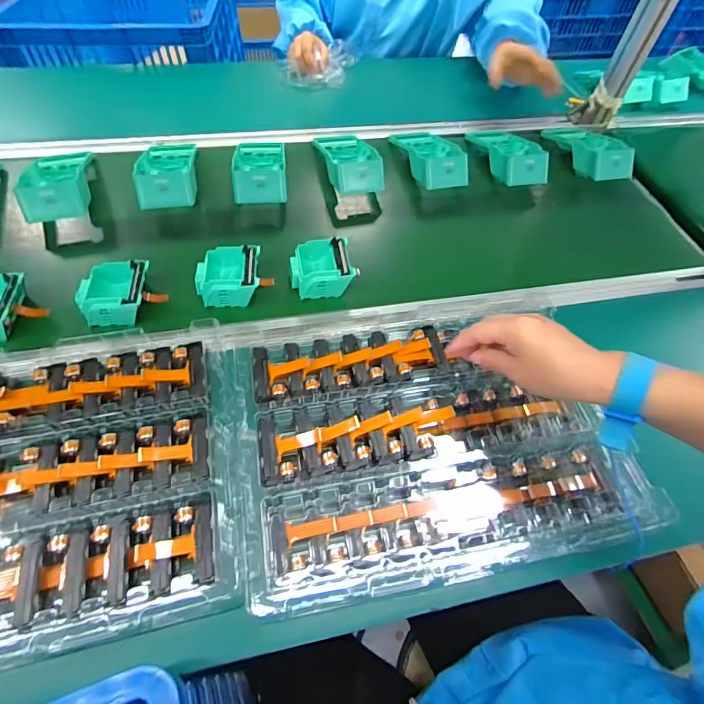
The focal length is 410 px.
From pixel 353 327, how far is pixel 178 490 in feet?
0.82

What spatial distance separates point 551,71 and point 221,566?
90.6cm

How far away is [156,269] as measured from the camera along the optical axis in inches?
22.77

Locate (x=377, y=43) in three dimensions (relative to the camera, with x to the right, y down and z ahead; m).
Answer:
(0.065, -0.779, 1.033)

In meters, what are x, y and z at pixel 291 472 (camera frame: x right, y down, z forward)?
(-0.056, 0.111, 0.380)

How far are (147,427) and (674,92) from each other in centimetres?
135.8

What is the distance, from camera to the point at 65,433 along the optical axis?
0.39 meters

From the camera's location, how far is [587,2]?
171.6 centimetres

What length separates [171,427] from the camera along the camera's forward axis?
0.40 metres

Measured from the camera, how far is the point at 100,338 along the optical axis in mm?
445

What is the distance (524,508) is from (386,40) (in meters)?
1.13

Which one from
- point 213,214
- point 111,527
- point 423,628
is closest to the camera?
point 111,527

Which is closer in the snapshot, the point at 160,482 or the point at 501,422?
the point at 160,482

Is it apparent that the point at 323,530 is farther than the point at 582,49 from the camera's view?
No

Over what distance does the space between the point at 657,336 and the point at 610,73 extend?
1.825 ft

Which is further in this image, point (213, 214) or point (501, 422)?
point (213, 214)

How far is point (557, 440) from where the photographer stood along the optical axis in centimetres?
43.3

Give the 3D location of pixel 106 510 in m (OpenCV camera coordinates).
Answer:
(-0.212, 0.137, 0.354)

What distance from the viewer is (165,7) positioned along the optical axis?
1.43m

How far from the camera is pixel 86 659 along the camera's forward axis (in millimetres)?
346

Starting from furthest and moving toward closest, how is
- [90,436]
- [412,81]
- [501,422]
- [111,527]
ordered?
[412,81] > [501,422] > [90,436] > [111,527]

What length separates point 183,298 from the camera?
1.795 ft

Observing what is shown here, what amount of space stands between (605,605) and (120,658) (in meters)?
1.20
